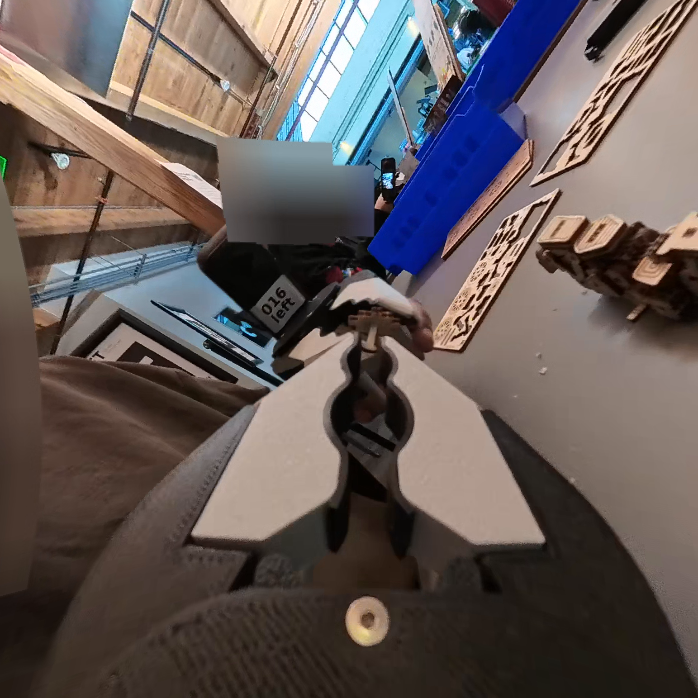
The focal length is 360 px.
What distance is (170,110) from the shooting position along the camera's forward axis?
13.701ft

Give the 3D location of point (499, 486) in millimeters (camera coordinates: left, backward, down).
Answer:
(-31, -70, 28)

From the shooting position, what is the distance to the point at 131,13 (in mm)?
3294

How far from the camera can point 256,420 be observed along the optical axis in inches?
3.57

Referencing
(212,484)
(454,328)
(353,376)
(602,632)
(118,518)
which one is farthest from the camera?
(454,328)

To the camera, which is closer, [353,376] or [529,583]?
[529,583]

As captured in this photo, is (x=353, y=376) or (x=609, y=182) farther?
(x=609, y=182)

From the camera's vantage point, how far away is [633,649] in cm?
4.6

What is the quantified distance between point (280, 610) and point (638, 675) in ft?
0.159

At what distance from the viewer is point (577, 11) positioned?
0.714 m

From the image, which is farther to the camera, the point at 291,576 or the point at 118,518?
the point at 118,518

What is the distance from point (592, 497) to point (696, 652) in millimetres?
52

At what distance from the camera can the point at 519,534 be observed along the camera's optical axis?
0.201 feet

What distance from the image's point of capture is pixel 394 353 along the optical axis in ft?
0.385

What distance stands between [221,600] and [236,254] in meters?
0.245

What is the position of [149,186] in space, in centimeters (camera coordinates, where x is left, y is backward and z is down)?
(104.1, -205.0, -84.2)

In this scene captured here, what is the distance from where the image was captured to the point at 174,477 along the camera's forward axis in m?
0.076

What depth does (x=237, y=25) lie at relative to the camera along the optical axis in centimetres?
429.2

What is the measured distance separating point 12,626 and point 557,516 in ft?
0.785

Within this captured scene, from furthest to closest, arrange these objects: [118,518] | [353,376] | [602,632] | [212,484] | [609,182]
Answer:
1. [609,182]
2. [118,518]
3. [353,376]
4. [212,484]
5. [602,632]

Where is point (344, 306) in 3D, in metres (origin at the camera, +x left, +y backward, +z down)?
(0.002, -0.231, -0.025)

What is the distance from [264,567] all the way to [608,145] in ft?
1.221

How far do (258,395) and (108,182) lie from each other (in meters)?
4.234
